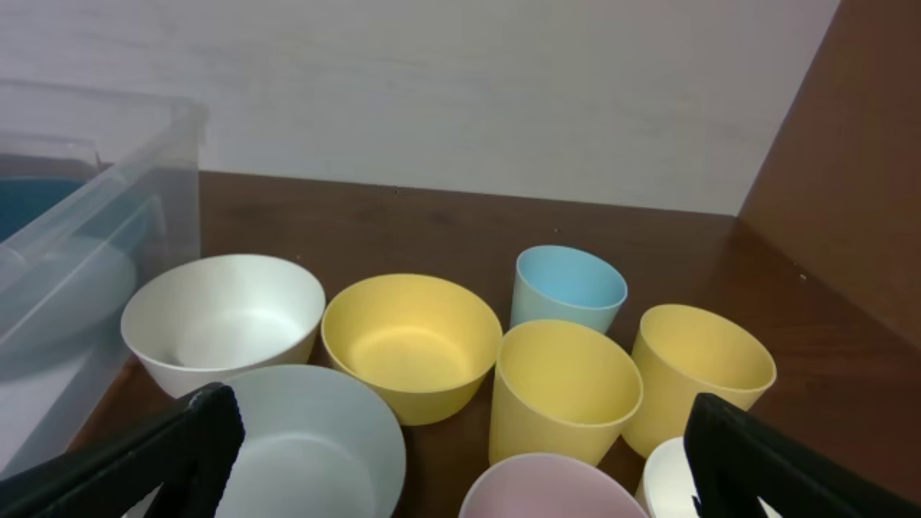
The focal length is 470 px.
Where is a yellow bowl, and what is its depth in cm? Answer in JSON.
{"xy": [410, 328], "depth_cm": 36.6}
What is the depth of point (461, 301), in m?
0.35
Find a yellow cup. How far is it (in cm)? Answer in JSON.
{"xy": [567, 393], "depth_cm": 28.4}
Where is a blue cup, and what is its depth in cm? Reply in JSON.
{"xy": [570, 287], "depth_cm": 35.3}
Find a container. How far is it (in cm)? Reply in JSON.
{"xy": [112, 235], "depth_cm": 26.0}
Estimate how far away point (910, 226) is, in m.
0.46
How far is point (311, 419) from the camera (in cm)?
26.7
